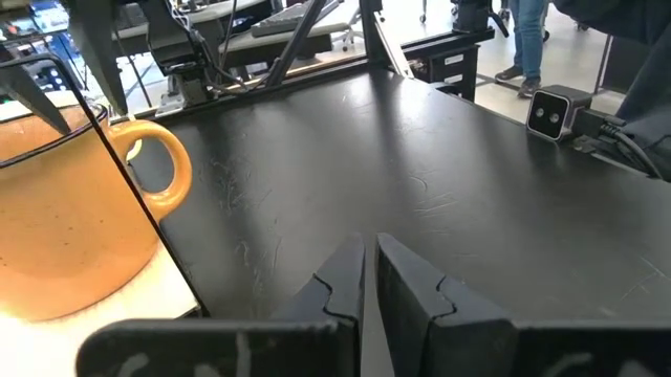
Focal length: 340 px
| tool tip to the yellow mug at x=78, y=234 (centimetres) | 17.9 |
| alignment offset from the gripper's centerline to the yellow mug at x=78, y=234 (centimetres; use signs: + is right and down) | -15.9, 3.3 |
